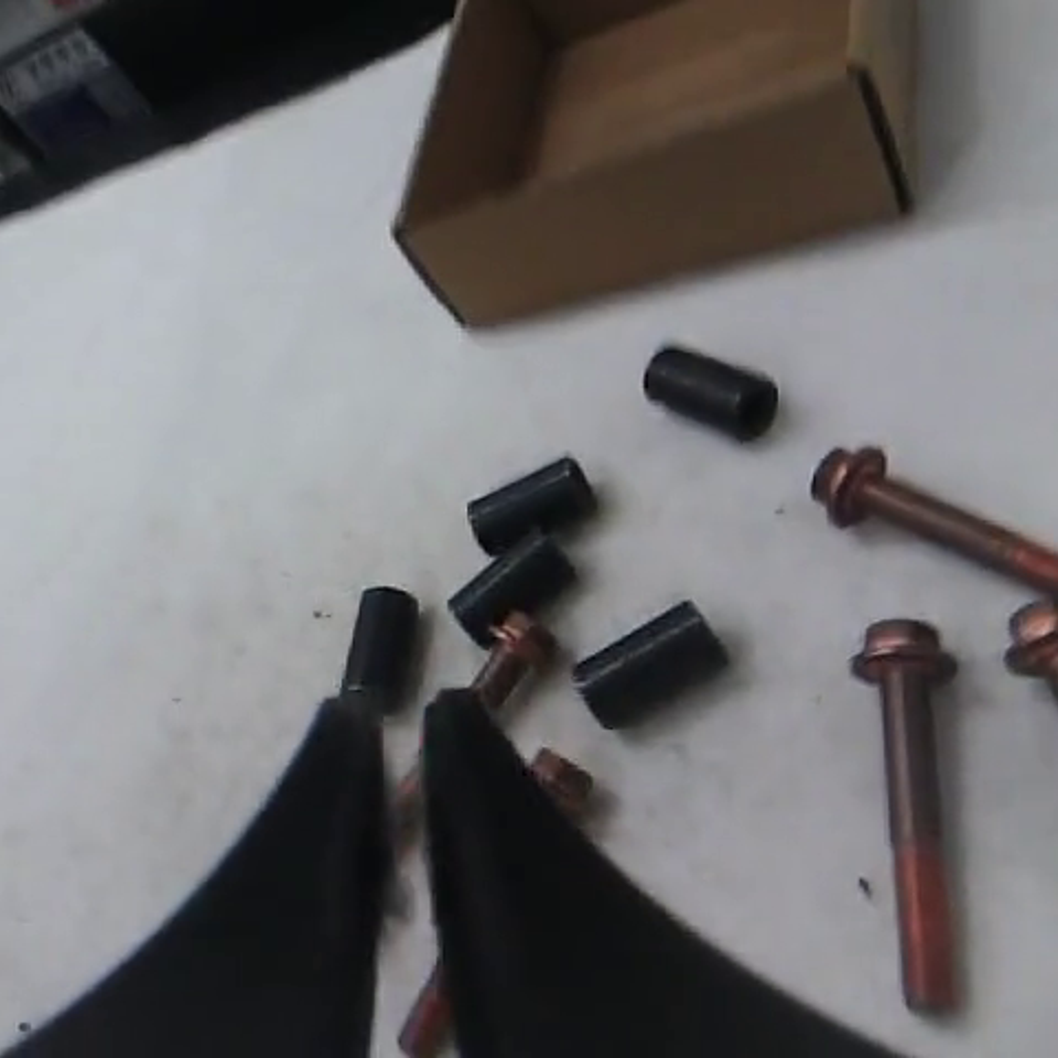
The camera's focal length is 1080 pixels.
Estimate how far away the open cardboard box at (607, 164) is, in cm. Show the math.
Actual size ≈ 15.0 cm
Opposite edges: (413, 164), (902, 164)
Size in the image = 902 − 413 = 489 px
Depth = focal length × actual size ÷ size in the image = 1080 × 15.0 ÷ 489 = 33.1 cm
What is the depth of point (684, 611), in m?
0.25
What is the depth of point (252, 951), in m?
0.08
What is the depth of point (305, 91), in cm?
57.2
